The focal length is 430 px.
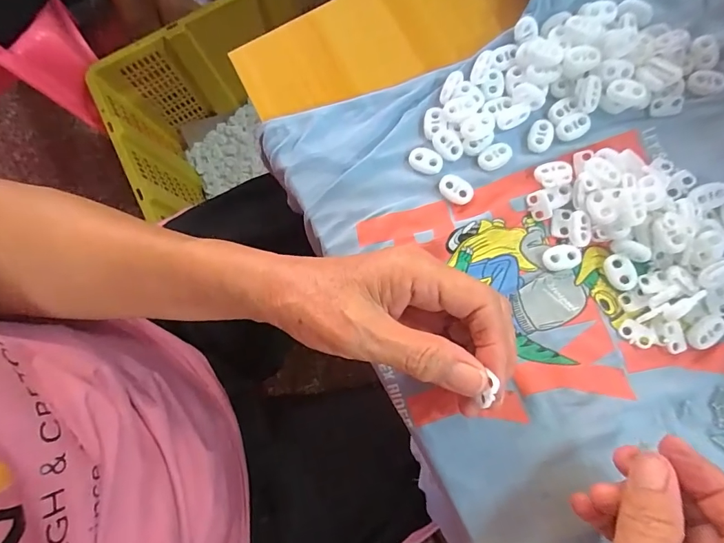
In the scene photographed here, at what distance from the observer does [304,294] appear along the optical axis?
8.77 inches

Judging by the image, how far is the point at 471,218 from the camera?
0.278 m

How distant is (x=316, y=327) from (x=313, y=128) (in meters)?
0.152

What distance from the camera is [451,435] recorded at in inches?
10.13

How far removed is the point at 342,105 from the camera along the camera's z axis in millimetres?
301

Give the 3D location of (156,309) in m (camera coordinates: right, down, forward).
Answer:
(-0.135, 0.025, 0.284)

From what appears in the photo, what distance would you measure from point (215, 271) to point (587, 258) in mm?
226

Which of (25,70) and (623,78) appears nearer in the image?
(623,78)

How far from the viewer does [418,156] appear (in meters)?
0.286

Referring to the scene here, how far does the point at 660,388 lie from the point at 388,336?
6.77 inches

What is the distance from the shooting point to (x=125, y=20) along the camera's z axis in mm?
845

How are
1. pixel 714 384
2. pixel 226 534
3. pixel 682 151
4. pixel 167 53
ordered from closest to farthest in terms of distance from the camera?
pixel 714 384, pixel 682 151, pixel 226 534, pixel 167 53

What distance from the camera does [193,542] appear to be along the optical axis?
284mm

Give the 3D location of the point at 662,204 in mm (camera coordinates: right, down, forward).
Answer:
(175, -39, 252)

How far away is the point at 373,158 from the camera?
290 mm

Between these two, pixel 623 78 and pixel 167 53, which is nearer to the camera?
pixel 623 78

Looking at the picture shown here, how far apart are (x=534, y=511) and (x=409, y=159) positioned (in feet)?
0.741

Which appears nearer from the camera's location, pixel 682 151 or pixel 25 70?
pixel 682 151

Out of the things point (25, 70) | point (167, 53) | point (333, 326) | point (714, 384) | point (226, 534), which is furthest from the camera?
point (167, 53)

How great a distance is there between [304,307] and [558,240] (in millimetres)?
168

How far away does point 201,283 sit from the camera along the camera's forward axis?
0.828 ft

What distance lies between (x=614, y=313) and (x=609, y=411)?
0.058m

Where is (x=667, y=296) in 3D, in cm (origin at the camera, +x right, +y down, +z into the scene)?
(17.9, 1.5, 25.3)
